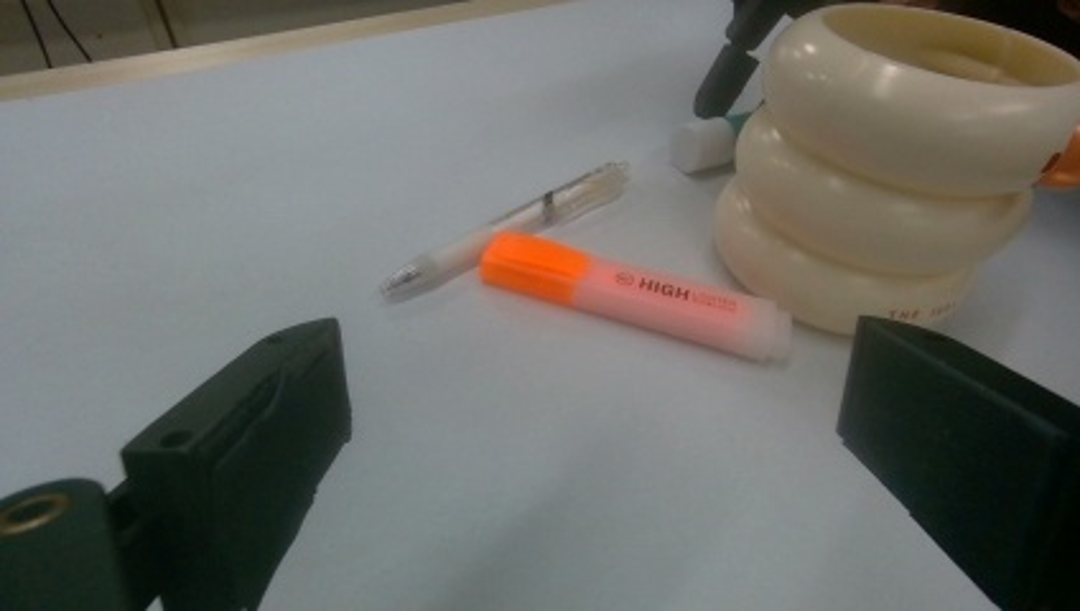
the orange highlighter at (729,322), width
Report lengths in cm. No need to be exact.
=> 2 centimetres.
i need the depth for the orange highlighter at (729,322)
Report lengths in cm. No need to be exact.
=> 20 centimetres.
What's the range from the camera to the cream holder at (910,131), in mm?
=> 161 millimetres.
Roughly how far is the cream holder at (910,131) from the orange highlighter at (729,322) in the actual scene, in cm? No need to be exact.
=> 8 centimetres.
